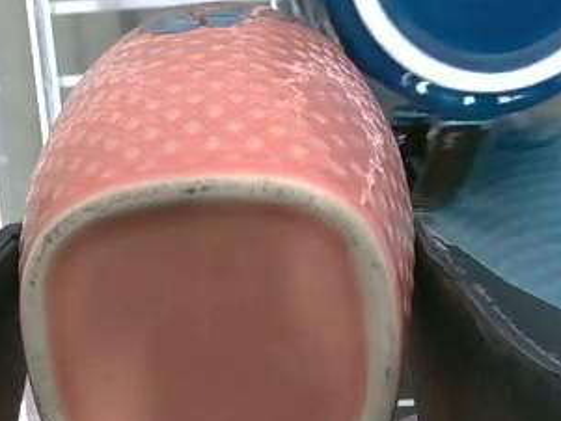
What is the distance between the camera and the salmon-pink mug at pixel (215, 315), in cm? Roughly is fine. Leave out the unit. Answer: 10
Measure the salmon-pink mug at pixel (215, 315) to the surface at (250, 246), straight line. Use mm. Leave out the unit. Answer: 11
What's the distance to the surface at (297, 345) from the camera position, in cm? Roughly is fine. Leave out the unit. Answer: 11
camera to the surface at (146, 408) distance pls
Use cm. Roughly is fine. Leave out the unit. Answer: 11
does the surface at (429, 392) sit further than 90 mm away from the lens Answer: yep
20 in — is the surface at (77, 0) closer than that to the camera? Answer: yep
